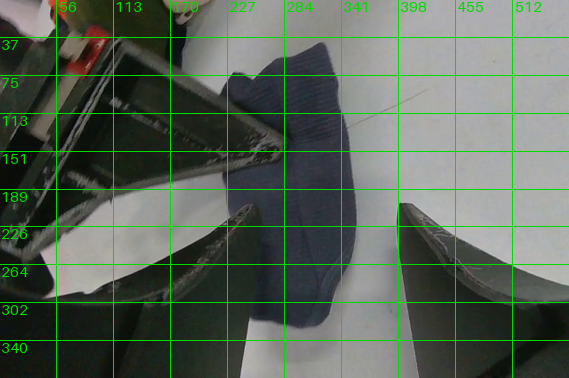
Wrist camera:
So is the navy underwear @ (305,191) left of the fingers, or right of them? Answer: left
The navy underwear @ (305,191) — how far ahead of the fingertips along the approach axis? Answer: 2.2 cm
